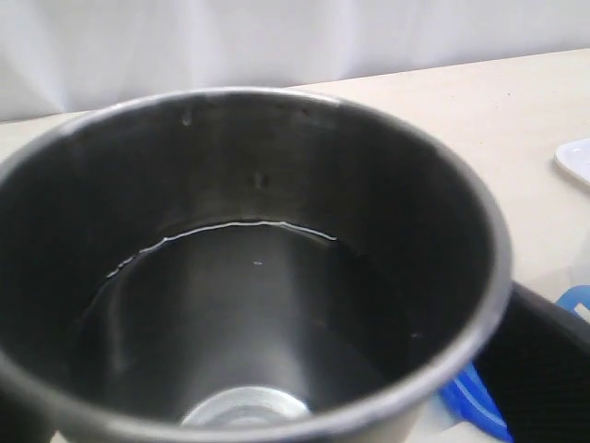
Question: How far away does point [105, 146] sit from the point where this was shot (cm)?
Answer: About 10.1 centimetres

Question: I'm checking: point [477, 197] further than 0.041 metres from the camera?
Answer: Yes

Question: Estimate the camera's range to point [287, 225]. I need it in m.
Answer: About 0.132 metres

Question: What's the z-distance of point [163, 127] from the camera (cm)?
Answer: About 11.0 centimetres

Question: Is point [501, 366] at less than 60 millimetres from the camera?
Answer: No

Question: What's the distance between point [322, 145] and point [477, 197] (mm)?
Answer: About 45 millimetres

